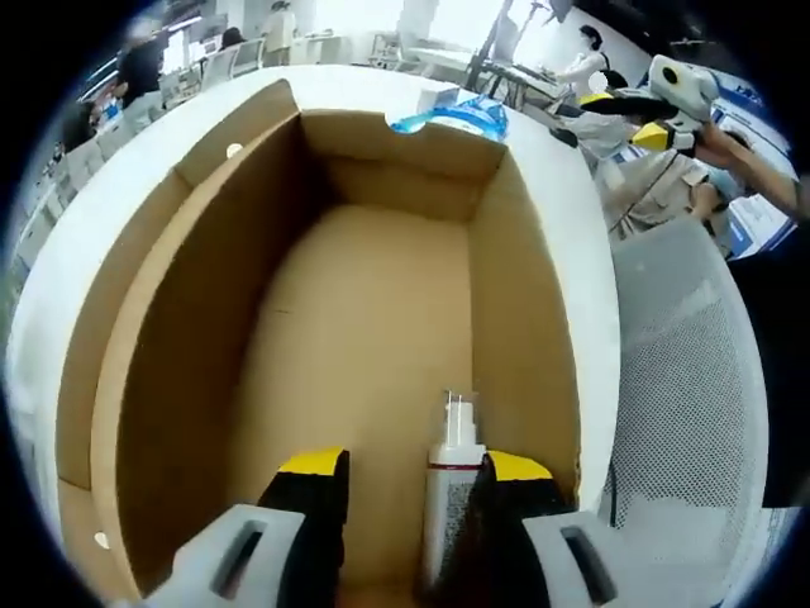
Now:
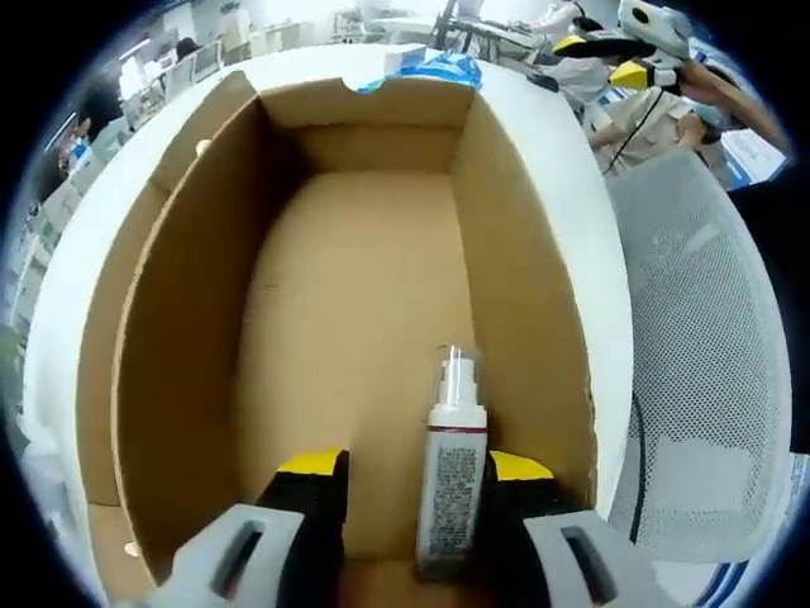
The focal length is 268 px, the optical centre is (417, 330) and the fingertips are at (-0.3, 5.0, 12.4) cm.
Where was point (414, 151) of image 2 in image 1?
[437, 197]
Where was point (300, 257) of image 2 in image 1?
[316, 283]
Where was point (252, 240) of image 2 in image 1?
[270, 258]
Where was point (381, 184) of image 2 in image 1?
[402, 225]
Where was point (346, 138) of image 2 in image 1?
[375, 172]
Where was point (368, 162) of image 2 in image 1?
[393, 201]
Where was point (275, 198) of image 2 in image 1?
[298, 220]
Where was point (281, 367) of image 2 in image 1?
[287, 386]
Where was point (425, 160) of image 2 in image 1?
[447, 207]
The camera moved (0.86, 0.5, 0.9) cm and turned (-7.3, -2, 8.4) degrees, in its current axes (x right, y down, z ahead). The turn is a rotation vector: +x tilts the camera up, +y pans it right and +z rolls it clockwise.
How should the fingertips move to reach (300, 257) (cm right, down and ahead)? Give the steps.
Match in image 1: (316, 283)
Lens distortion: too large to triangulate
Depth ~ 16.0 cm
Right of the camera ~ -7.7 cm
Down from the camera ~ -4.8 cm
Offset = (right, down, depth) - fingertips = (-7.7, -4.8, 16.0) - (-0.3, 5.0, 12.4) = (-7.4, -9.8, 3.6) cm
Between the fingers? no
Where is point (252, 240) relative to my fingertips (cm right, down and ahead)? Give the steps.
Match in image 1: (270, 258)
Lens distortion: too large to triangulate
Depth ~ 15.0 cm
Right of the camera ~ -11.3 cm
Down from the camera ~ -6.2 cm
Offset = (right, down, depth) - fingertips = (-11.3, -6.2, 15.0) - (-0.3, 5.0, 12.4) = (-11.0, -11.2, 2.6) cm
Between the fingers? no
